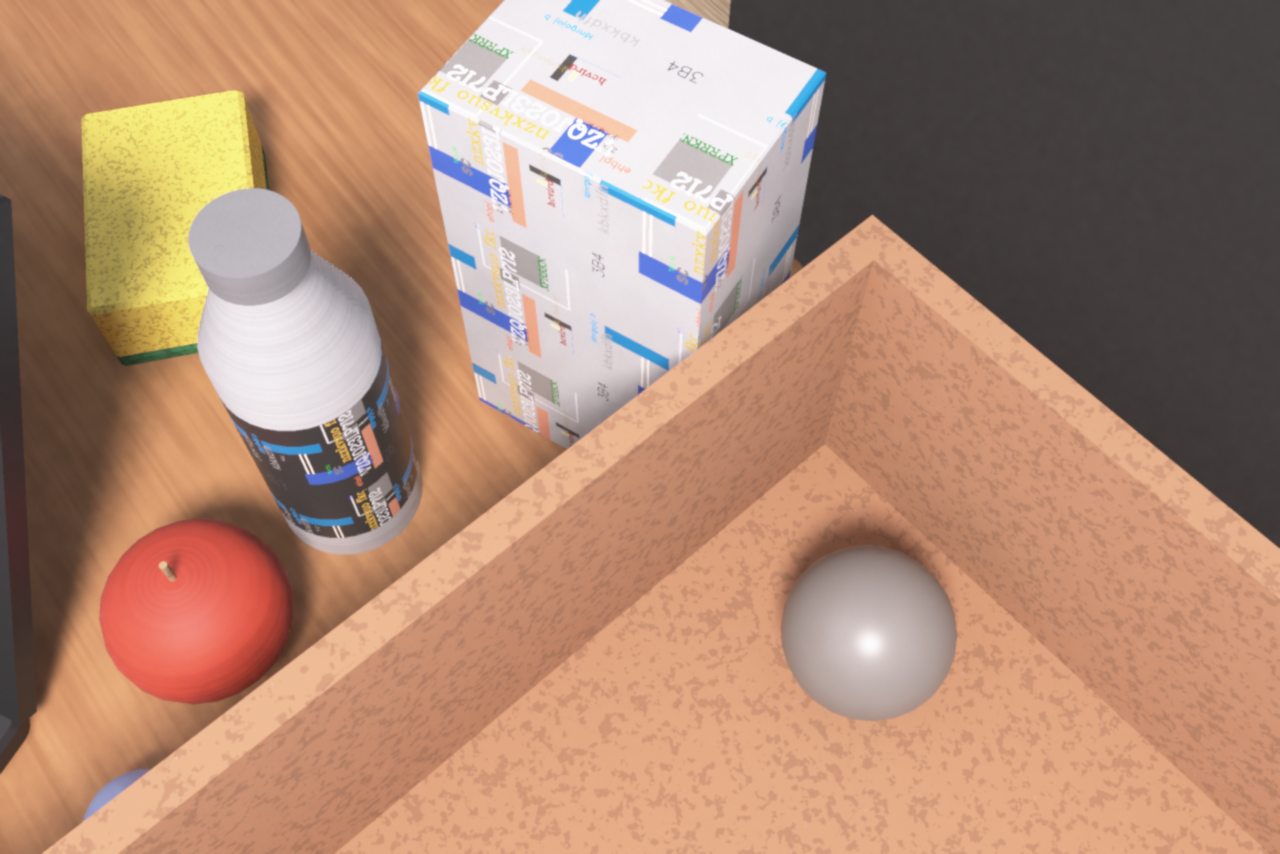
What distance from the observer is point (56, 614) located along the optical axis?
47.0 cm

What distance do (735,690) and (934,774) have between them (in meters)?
0.071

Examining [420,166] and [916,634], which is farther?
[420,166]

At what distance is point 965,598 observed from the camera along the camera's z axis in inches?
18.56

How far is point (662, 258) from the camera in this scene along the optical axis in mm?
362

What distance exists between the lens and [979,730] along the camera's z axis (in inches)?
17.66

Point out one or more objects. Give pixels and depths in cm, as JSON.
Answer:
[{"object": "sponge", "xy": [155, 213], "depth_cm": 50.7}, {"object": "box", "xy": [611, 195], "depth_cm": 35.2}]

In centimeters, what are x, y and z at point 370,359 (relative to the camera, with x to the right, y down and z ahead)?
(-8.1, -2.0, 40.0)

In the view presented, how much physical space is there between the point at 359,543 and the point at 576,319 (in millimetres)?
124

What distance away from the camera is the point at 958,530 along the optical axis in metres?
0.460

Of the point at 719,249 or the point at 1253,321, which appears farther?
the point at 1253,321

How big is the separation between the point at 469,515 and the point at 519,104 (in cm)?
17.8

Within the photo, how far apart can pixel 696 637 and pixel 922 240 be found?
599 mm

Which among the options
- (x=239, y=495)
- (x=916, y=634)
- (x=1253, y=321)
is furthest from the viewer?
(x=1253, y=321)

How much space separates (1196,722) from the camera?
1.363ft

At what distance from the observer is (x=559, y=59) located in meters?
0.370

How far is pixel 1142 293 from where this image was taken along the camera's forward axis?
0.825m

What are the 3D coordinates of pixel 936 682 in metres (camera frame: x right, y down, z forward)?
(0.093, 0.080, 0.418)
